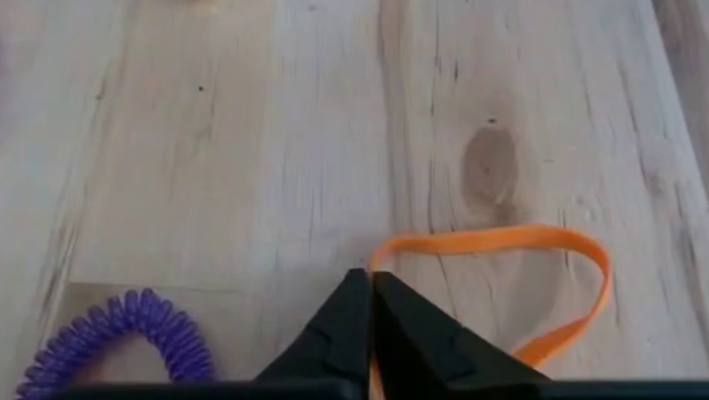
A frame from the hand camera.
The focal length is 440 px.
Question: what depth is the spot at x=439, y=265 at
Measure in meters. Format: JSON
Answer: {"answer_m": 0.110}

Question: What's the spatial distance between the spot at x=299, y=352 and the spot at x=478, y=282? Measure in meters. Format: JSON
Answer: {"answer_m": 0.059}

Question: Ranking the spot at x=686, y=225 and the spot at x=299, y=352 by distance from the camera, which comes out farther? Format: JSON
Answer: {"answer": "spot at x=686, y=225"}

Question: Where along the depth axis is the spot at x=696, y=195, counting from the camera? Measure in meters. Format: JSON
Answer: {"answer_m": 0.114}

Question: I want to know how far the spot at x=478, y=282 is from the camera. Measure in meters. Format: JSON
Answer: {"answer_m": 0.109}

